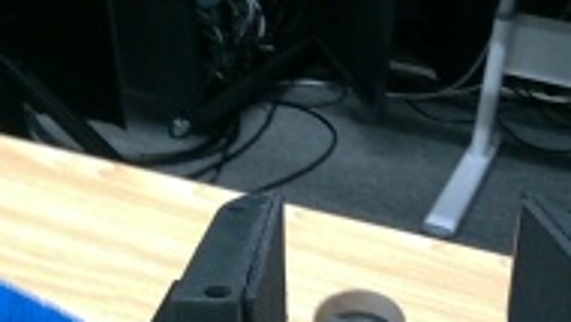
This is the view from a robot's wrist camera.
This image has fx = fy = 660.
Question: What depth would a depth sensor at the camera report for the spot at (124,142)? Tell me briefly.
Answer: Roughly 1.76 m.

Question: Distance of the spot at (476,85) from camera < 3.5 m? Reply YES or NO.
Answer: YES

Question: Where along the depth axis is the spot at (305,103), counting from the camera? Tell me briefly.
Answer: 1.94 m.

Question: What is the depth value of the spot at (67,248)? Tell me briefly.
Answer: 0.41 m.

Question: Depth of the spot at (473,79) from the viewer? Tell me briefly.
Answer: It's about 1.90 m away.

